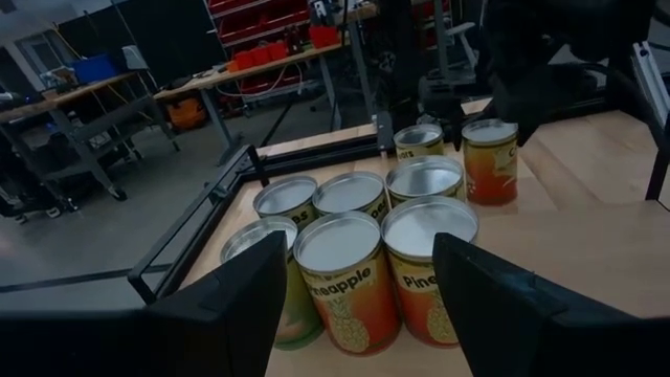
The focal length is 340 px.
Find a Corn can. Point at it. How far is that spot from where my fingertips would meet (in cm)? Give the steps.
Where the fingertips would meet: at (368, 251), depth ≈ 11.0 cm
Corn can: at (489, 135), depth ≈ 42.0 cm
Ahead = object depth - fingertip depth = 42.0 - 11.0 = 31.0 cm
Right of the fingertips ≈ 17.9 cm
Down from the fingertips ≈ -8.9 cm
Distance = √(ahead² + right² + down²) = √(31.0² + 17.9² + (-8.9)²) = 36.9 cm
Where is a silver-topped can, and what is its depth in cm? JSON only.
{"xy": [352, 192], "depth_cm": 30.3}
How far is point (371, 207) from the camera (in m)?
0.28
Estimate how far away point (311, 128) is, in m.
3.38
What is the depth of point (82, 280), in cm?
221.2
